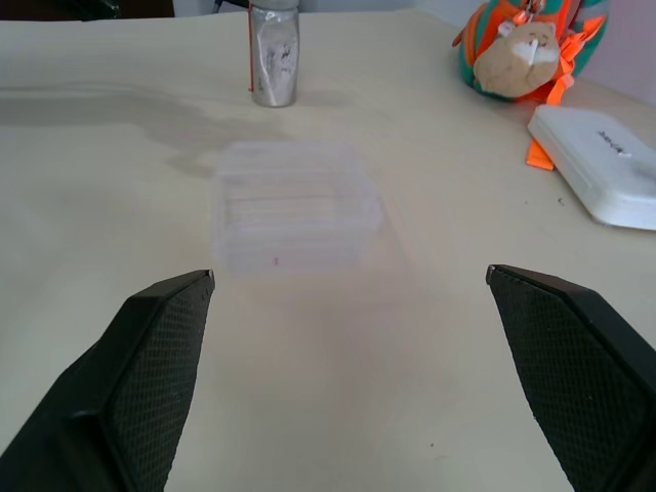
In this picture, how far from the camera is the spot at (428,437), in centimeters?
18

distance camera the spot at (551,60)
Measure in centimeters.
44

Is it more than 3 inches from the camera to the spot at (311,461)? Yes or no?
yes

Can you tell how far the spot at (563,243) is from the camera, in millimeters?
316

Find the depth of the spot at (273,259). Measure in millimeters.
265

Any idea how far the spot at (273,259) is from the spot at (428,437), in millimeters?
139

